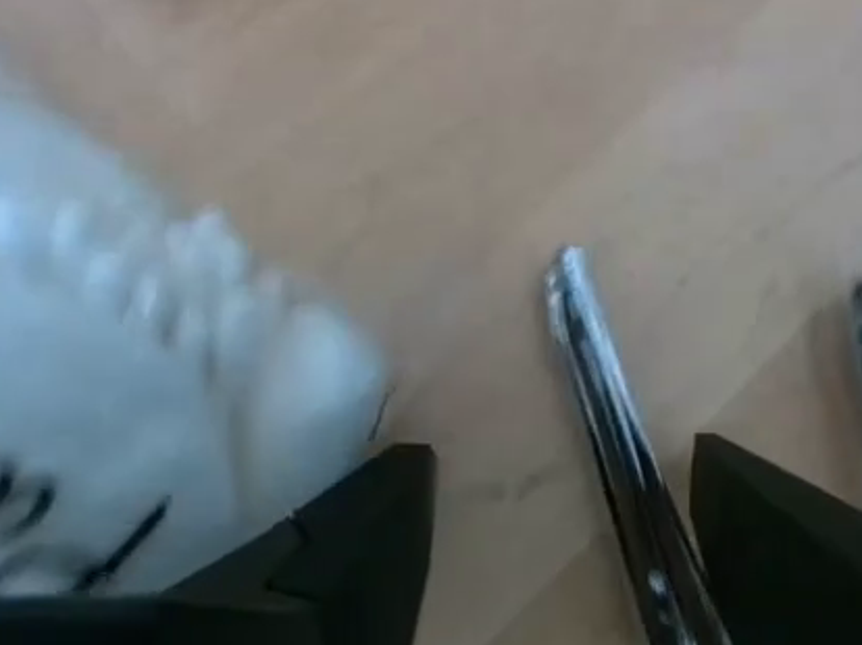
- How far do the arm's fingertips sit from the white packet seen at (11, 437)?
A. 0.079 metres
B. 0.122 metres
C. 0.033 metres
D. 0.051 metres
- A
